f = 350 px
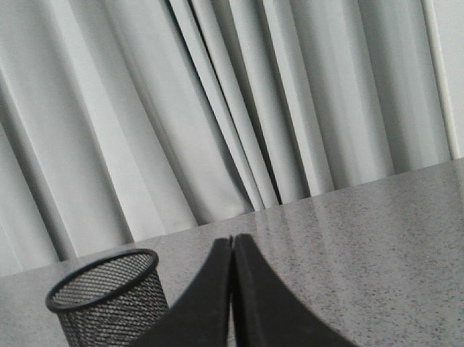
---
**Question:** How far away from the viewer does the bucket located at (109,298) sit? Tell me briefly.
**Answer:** The camera is 10 in from the bucket located at (109,298).

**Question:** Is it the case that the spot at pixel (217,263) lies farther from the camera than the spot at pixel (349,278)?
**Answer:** no

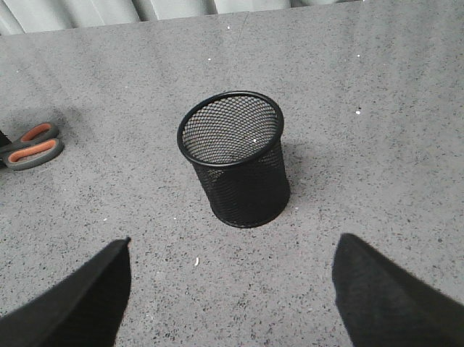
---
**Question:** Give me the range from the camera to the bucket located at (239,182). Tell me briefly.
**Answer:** 11 in.

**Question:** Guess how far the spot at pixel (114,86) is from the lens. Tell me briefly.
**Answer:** The spot at pixel (114,86) sits about 22 in away.

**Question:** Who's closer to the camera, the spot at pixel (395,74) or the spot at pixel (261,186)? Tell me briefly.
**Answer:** That's the spot at pixel (261,186).

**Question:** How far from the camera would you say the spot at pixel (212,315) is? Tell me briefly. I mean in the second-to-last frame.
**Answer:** The depth is 3 in.

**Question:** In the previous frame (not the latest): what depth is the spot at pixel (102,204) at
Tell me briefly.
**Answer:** 28 in or so.

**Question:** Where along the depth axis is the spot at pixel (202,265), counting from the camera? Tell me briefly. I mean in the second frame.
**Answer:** It's roughly 13 in from the lens.

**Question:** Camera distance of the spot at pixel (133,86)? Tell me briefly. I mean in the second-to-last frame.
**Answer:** Its depth is about 26 in.

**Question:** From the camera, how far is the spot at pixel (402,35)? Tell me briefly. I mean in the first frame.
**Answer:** Maybe 26 in.

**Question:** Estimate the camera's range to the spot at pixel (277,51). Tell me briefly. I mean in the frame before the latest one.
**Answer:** About 25 in.

